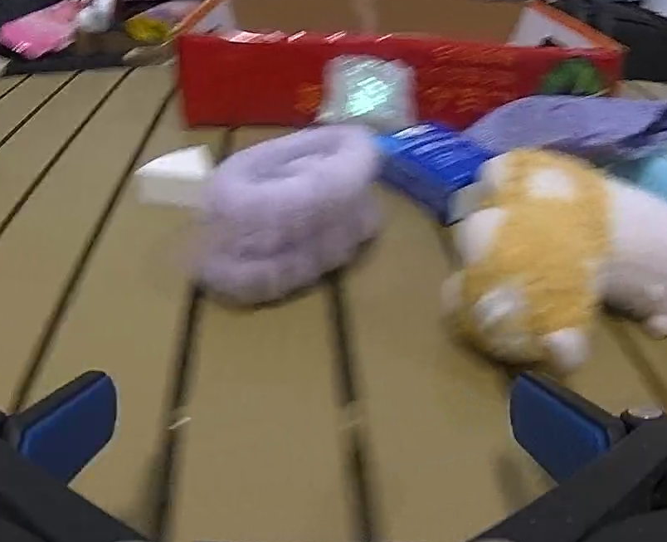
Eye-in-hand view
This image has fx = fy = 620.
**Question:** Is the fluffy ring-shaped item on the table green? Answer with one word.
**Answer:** Purple

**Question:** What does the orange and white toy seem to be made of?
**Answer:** Soft plush fabric

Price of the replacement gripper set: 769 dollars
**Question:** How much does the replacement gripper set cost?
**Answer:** 769 dollars

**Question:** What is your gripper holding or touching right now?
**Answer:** My gripper isn't holding or touching anything.

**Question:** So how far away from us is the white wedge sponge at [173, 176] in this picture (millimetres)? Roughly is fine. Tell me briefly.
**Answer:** I'd say 329 millimetres.

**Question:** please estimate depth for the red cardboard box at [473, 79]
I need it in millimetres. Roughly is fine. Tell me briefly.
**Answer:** I'd say 419 millimetres.

